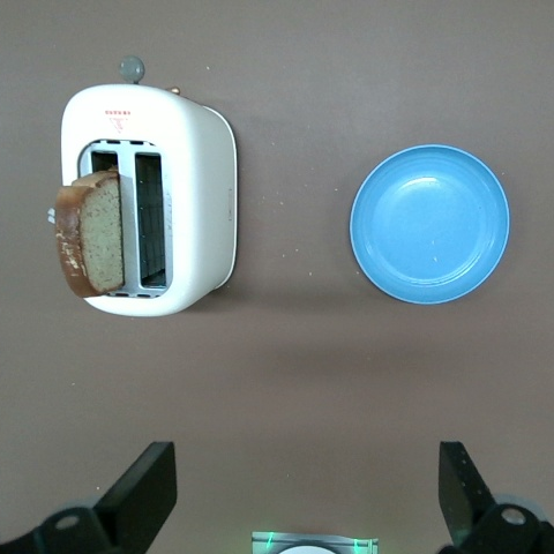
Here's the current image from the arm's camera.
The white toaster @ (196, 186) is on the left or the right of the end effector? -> Left
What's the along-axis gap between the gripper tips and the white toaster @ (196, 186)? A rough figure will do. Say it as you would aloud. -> Two hundred seventy-nine millimetres
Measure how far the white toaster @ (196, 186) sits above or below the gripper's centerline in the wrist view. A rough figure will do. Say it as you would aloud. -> Up: one hundred thirty millimetres
